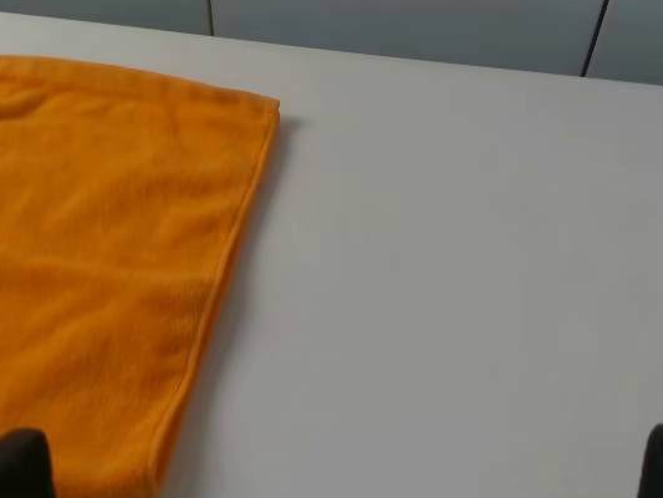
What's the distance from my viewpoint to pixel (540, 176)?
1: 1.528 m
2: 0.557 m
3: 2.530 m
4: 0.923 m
2
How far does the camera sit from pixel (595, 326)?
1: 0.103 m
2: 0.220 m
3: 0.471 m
3
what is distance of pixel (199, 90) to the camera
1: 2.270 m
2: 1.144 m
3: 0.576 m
3
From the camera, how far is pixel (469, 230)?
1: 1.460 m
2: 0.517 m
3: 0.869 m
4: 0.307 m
2
